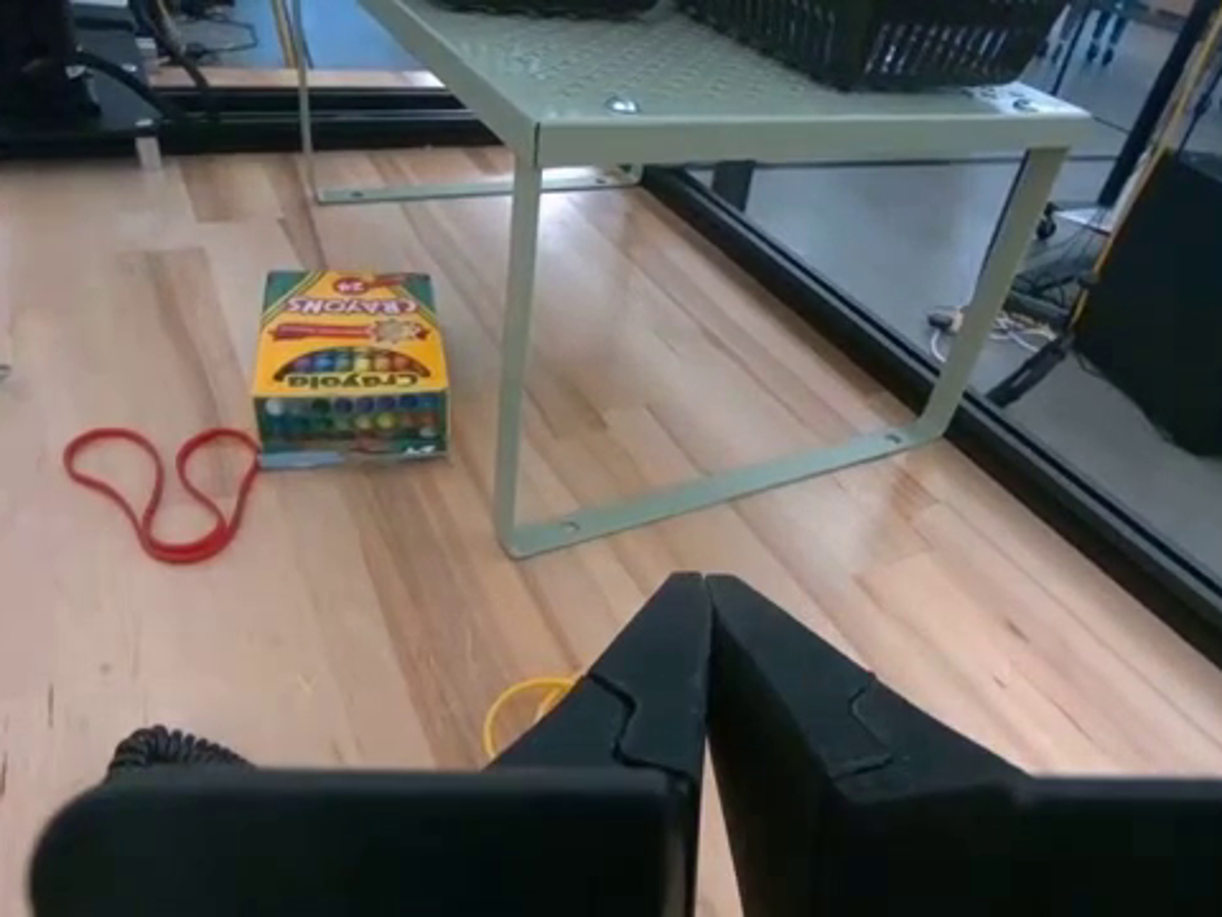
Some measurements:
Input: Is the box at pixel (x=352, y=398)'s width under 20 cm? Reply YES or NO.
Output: YES
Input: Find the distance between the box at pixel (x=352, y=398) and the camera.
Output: 31.6 cm
